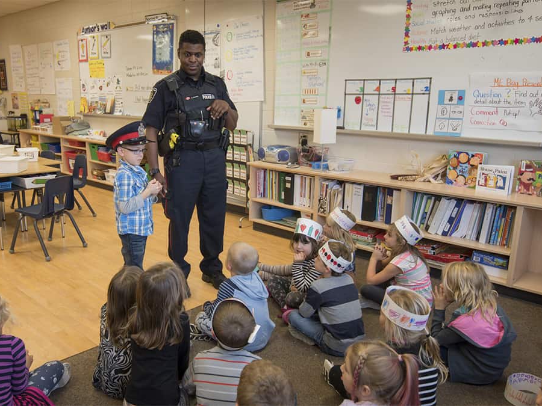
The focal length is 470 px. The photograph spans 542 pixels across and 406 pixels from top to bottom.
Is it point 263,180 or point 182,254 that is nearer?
point 182,254

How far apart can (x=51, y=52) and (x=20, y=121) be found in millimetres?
1534

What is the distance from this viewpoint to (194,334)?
263cm

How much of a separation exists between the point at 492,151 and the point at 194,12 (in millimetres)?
3801

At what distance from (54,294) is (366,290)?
7.16 ft

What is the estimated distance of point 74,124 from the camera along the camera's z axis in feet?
24.1

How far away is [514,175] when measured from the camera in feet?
11.6

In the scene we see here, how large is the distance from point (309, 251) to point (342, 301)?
1.80 feet

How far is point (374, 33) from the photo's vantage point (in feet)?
13.4

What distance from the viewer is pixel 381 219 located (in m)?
4.00

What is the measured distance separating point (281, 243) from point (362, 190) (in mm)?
979

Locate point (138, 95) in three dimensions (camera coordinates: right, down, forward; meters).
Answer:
(-1.90, -1.54, 6.55)

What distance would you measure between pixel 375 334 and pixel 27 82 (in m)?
8.70

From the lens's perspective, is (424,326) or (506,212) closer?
(424,326)

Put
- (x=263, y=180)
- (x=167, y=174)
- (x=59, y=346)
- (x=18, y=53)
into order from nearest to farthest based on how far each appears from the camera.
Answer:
(x=59, y=346)
(x=167, y=174)
(x=263, y=180)
(x=18, y=53)

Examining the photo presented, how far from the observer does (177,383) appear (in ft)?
6.16

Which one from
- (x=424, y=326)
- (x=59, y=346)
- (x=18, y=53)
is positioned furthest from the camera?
(x=18, y=53)

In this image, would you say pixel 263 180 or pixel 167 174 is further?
pixel 263 180

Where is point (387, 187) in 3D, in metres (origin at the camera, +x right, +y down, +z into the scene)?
(0.95, -0.12, 3.91)

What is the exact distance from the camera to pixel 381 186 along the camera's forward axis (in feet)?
12.8

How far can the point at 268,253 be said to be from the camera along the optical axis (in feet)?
13.8

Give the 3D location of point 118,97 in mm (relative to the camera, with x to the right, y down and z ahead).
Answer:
(-2303, -1599, 6892)

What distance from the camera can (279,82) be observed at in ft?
16.0
